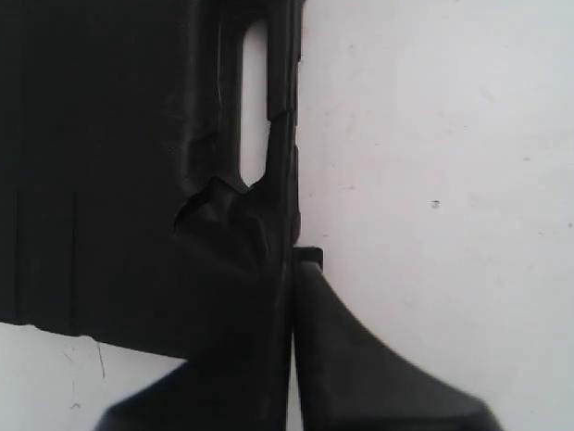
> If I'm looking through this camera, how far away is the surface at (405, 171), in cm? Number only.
26.3
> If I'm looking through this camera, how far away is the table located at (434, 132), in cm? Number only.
25.7
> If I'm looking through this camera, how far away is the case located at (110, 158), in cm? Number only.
24.5
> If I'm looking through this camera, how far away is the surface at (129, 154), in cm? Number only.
24.2
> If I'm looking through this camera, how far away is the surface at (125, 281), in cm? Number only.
25.0
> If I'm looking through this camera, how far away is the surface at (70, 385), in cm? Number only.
33.4
